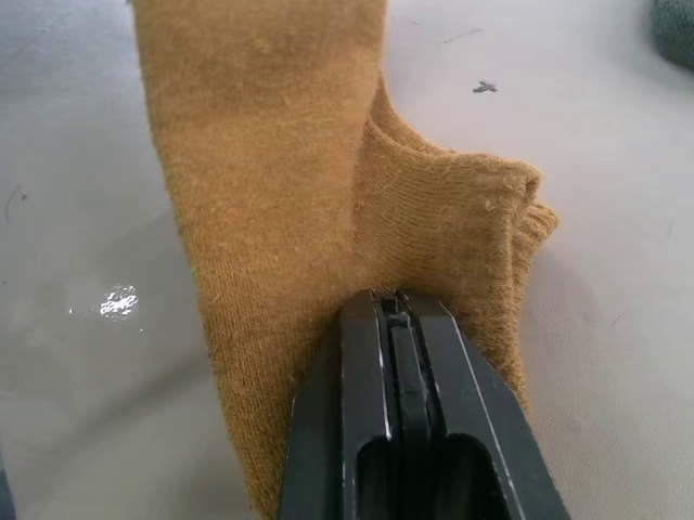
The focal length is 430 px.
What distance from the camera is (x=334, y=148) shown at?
0.104 metres

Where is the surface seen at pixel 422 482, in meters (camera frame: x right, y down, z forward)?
(0.012, 0.032, 0.060)

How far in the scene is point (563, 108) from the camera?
0.147 metres

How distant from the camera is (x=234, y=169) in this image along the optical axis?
92 millimetres

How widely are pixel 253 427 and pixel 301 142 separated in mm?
62

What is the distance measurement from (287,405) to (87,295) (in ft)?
0.261

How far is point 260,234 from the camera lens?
90 millimetres

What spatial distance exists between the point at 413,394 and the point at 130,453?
0.072 metres

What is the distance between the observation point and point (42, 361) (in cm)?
11.3

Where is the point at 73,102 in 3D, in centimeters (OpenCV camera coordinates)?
(-10.8, -6.4, 17.2)

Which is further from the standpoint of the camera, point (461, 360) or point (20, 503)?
point (20, 503)

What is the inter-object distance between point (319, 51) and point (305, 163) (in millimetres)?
30

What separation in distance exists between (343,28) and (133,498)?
0.398ft

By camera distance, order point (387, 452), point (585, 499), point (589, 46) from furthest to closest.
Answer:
point (589, 46) > point (585, 499) > point (387, 452)

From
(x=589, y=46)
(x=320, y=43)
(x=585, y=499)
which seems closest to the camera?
(x=585, y=499)

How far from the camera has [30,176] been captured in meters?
0.151

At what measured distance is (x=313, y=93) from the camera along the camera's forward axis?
0.339ft

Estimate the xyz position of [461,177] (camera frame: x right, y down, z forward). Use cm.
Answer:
(2.7, -1.8, 9.5)

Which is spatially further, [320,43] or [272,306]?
[320,43]

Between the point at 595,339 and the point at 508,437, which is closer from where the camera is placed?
the point at 508,437

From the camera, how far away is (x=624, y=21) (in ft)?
0.563

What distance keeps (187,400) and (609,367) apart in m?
0.097

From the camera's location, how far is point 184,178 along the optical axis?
8.7cm
